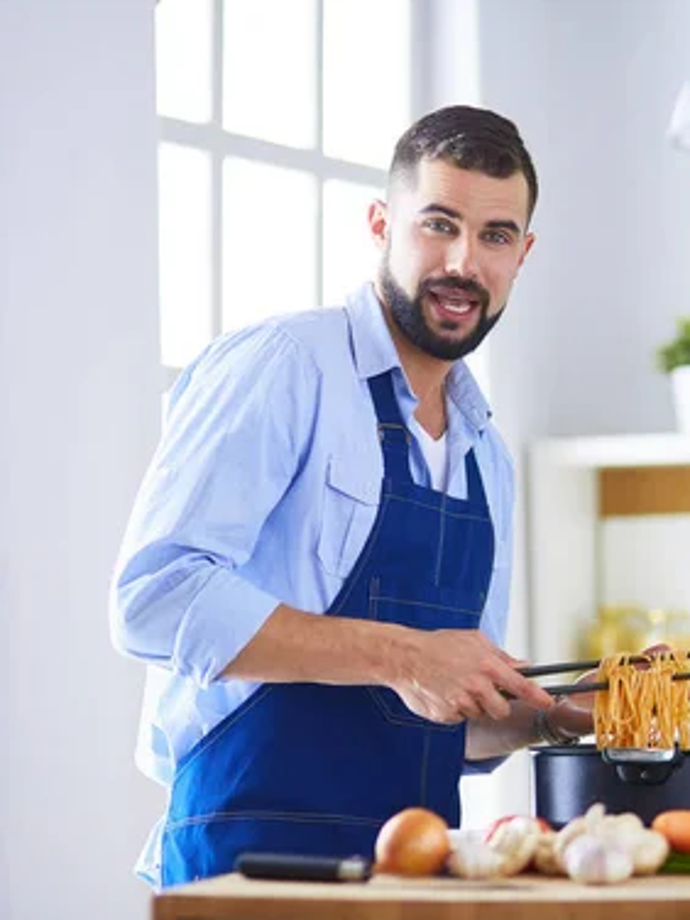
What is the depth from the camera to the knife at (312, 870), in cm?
175.2
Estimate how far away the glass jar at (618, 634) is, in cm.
521.5
